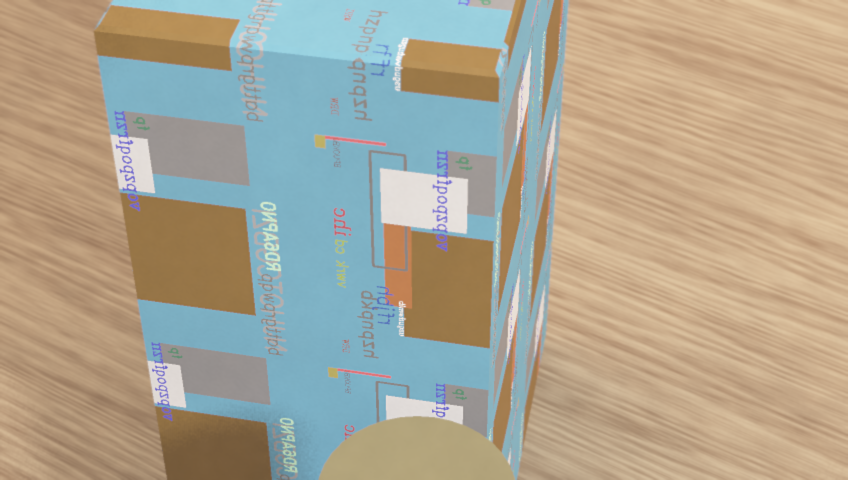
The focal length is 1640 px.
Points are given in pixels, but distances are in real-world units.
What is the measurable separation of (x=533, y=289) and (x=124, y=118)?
5.16 inches

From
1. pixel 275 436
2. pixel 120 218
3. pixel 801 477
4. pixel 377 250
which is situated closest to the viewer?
pixel 377 250

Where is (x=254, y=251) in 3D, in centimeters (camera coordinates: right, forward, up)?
(-3.0, 29.1, -0.2)

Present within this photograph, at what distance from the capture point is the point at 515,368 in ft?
1.170

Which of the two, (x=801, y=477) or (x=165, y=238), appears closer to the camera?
(x=165, y=238)

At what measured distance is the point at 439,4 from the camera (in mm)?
269

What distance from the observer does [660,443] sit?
1.356 feet

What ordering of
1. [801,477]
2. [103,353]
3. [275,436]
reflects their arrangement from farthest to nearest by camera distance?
[103,353]
[801,477]
[275,436]

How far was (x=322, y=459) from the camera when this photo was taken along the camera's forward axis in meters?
0.325

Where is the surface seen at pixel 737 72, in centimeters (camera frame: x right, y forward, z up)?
(10.2, 53.2, 5.4)

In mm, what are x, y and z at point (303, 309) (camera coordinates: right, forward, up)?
(-22, 298, -13)

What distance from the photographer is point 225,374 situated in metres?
0.314

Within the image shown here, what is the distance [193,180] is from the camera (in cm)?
28.2

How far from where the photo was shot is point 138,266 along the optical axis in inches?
11.78

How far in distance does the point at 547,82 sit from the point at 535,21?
4.3 centimetres

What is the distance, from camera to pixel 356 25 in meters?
0.265

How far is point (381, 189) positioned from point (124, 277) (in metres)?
0.200

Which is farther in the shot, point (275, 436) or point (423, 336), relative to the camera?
point (275, 436)

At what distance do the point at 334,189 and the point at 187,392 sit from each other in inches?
2.57

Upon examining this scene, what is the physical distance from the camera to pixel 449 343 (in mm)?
296

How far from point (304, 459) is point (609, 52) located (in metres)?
0.253

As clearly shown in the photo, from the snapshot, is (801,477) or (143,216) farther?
(801,477)

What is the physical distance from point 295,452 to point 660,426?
0.126m
